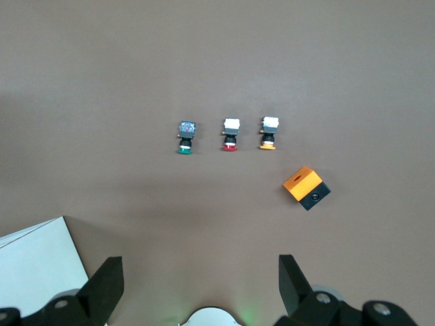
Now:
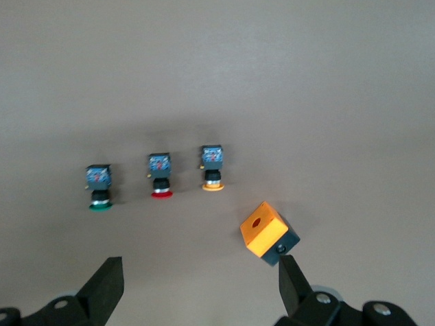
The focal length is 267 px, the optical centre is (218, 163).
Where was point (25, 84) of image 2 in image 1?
[152, 61]
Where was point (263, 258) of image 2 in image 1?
[300, 202]
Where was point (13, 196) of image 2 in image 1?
[125, 137]
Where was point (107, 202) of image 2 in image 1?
[189, 148]
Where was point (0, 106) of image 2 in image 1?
[133, 74]
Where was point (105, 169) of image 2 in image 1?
[193, 124]
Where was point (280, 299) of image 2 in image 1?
[308, 254]
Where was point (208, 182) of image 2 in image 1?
[265, 142]
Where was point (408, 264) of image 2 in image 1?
[421, 241]
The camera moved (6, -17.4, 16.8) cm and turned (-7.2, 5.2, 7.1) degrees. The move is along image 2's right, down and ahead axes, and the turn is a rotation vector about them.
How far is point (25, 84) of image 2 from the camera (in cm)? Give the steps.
Same point in image 1: (152, 61)
Lens distortion: small
With the camera's turn undone = (152, 61) rotated by (7.2, -5.2, -7.1) degrees = (105, 28)
Shift in x = 105 − 25 = 80 px
Pixels from centre = 105 − 218 = -113 px
Depth = (focal length × move right − pixels from centre × move ahead) / shift = (267 × 6 − (-113) × 16.8) / 80 = (1602 − (-1898.4)) / 80 = 3500.4 / 80 = 43.8 cm
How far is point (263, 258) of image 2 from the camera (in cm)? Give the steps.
Same point in image 1: (300, 202)
Lens distortion: small
With the camera's turn undone = (300, 202) rotated by (7.2, -5.2, -7.1) degrees = (276, 159)
Shift in y = 159 − 258 = -99 px
Pixels from centre = 159 − 163 = -4 px
Depth = (focal length × move down − pixels from centre × move ahead) / shift = (267 × (-17.4) − (-4) × 16.8) / (-99) = (-4645.8 − (-67.2)) / (-99) = -4578.6 / (-99) = 46.2 cm
